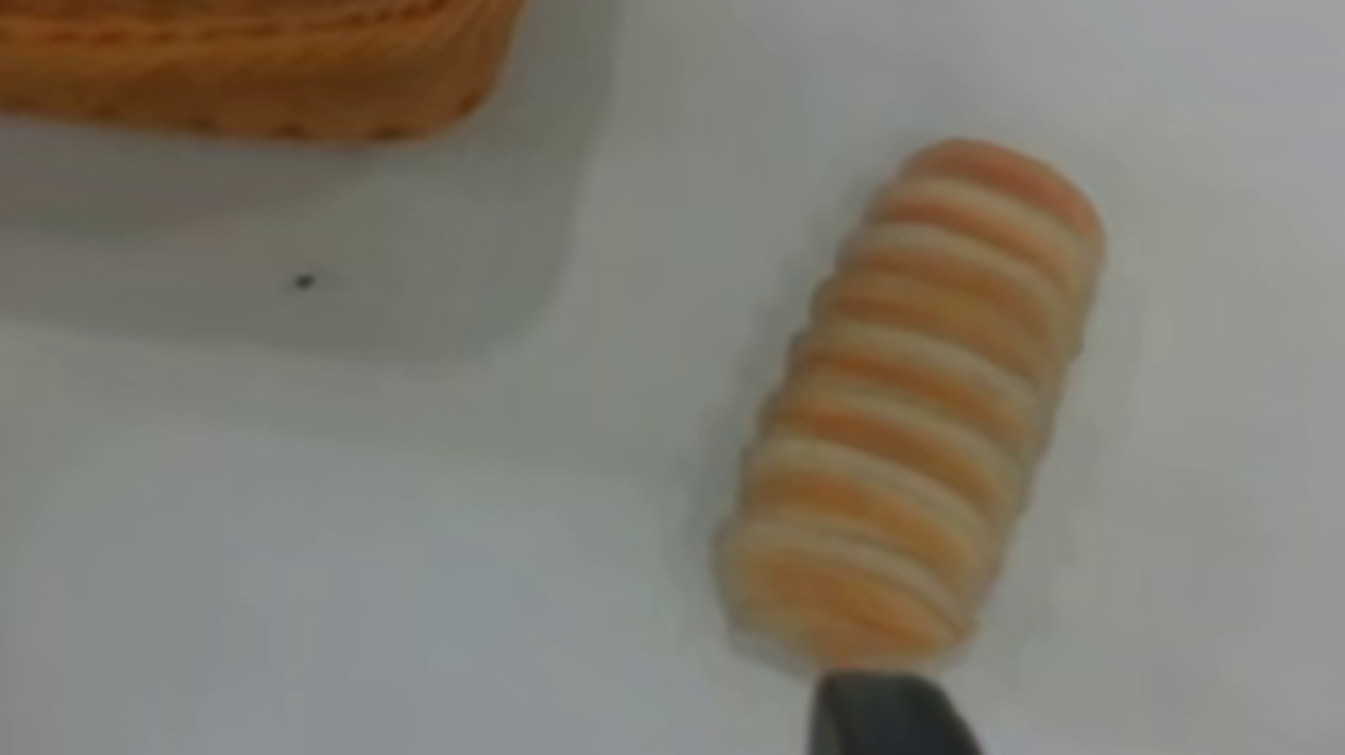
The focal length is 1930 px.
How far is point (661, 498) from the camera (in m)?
0.496
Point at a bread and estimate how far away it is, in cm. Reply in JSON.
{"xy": [890, 457], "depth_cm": 45.6}
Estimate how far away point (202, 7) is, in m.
0.566
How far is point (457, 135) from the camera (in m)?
0.555
